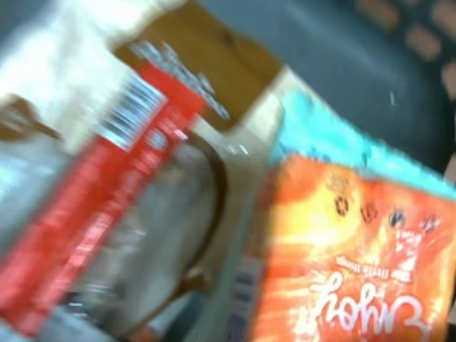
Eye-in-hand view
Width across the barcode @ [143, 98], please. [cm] Approximately 1.6 cm.
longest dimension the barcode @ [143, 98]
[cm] I make the barcode @ [143, 98] about 3.2 cm.
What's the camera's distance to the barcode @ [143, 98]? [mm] Roughly 202 mm from the viewpoint.
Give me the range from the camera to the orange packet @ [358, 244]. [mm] 104 mm or so.
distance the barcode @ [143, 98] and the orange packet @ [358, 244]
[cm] Close to 14.0 cm.
